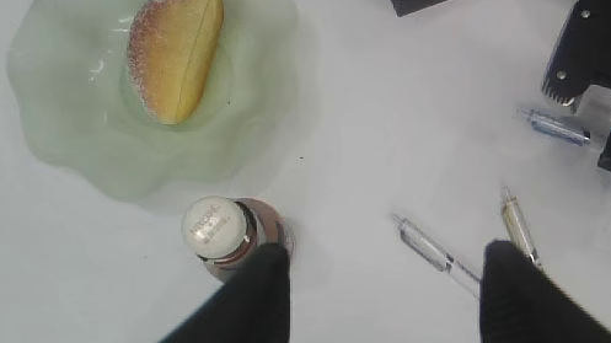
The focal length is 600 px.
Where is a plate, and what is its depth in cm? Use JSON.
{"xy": [87, 124], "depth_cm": 47.8}
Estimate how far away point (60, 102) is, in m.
0.469
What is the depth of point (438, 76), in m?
0.523
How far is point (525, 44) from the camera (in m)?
0.534
